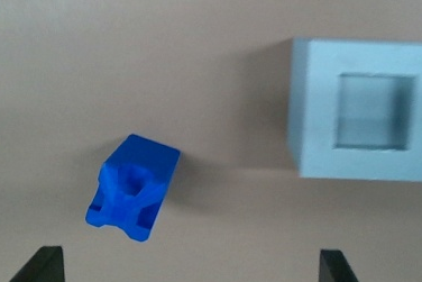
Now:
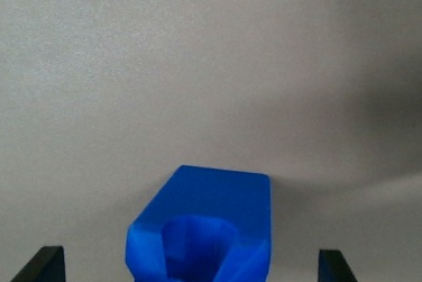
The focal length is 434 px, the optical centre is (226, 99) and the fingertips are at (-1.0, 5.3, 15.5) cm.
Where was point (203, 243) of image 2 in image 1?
[135, 178]
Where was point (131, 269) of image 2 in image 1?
[100, 182]
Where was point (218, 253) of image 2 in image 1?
[141, 184]
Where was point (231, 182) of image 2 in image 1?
[158, 150]
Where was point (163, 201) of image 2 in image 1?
[120, 154]
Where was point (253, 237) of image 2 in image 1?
[159, 181]
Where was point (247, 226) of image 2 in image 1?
[158, 175]
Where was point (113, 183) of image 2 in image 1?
[90, 134]
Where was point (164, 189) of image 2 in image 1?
[121, 147]
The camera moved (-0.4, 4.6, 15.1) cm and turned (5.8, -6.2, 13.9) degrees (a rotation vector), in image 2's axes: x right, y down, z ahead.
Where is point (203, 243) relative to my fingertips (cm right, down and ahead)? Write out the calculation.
In image 1: (135, 178)
Lens distortion: small
Corrected for the turn = (135, 178) rotated by (-5.8, 6.2, -13.9) degrees = (208, 237)
Parallax in y = 237 - 243 = -6 px, too small to triangulate
Depth: about 14.3 cm
Right of the camera = (x - centre x) * depth / focal length = (203 - 226) * 14.3 / 434 = -0.8 cm
Down from the camera = (y - centre y) * depth / focal length = (243 - 99) * 14.3 / 434 = 4.7 cm
From the fingertips = (right, down, depth) - fingertips = (-0.8, 4.7, 14.3) - (-1.0, 5.3, 15.5) = (0.2, -0.6, -1.2) cm
Is that point where the fingertips would close? yes
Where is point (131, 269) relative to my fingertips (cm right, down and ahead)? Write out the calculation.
In image 1: (100, 182)
Lens distortion: small
Corrected for the turn = (100, 182) rotated by (-5.8, 6.2, -13.9) degrees = (175, 248)
Parallax in x = 175 - 131 = 44 px
Pixels from centre = 175 - 226 = -51 px
Depth = (focal length * move right - pixels from centre * move ahead) / parallax = (434 * (-0.4) - (-51) * 15.1) / 44 = (-173.6 - (-770.1)) / 44 = 596.5 / 44 = 13.6 cm
Right of the camera = (x - centre x) * depth / focal length = (131 - 226) * 13.6 / 434 = -3.0 cm
Down from the camera = (y - centre y) * depth / focal length = (269 - 99) * 13.6 / 434 = 5.3 cm
From the fingertips = (right, down, depth) - fingertips = (-3.0, 5.3, 13.6) - (-1.0, 5.3, 15.5) = (-2.0, 0.0, -1.9) cm
Is that point where the fingertips would close? yes
